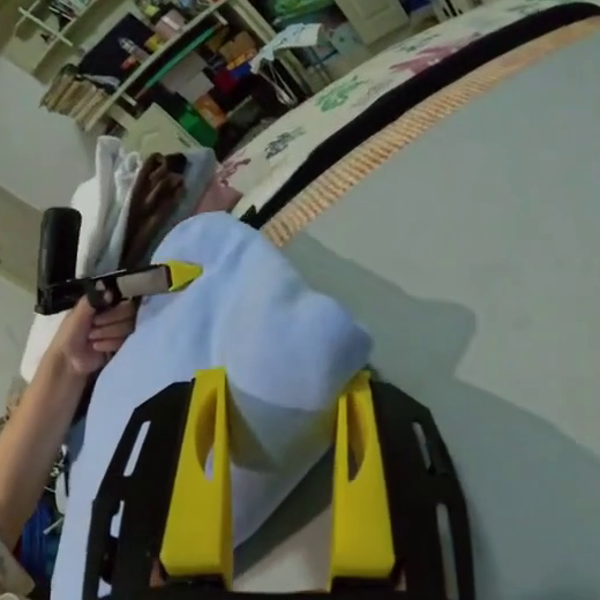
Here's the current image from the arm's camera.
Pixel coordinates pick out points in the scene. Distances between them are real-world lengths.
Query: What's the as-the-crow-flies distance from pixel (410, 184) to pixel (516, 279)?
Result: 209 millimetres.
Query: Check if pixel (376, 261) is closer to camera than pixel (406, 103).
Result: Yes.
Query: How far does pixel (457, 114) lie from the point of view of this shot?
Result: 452 millimetres.
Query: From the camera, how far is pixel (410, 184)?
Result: 415 millimetres.
